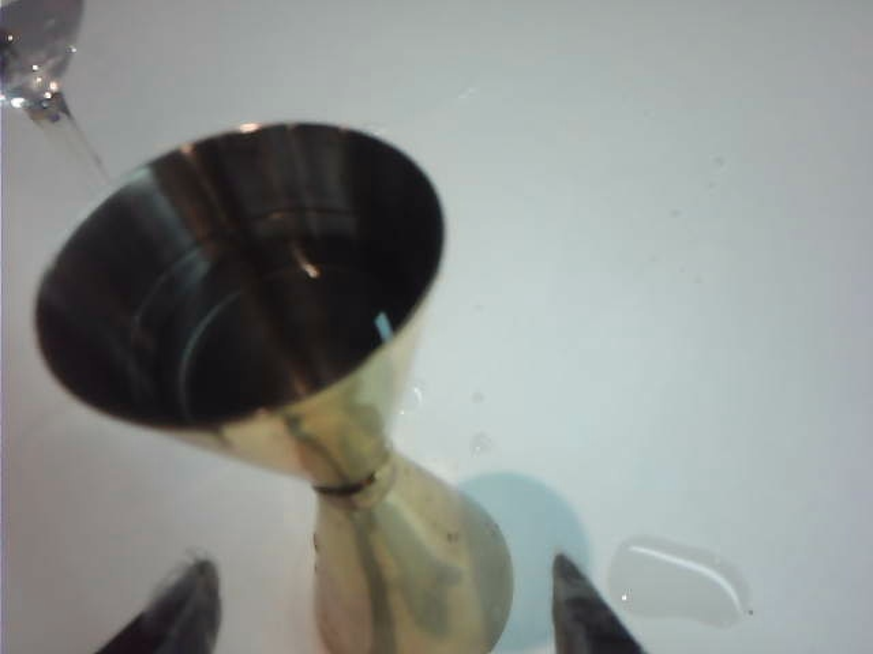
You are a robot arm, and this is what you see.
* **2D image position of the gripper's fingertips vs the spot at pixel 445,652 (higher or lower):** higher
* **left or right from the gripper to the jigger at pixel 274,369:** left
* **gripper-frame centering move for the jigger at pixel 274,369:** left by 0.6 in, up by 1.2 in
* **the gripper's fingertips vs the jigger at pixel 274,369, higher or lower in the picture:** lower
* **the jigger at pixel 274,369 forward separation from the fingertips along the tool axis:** 0.4 in
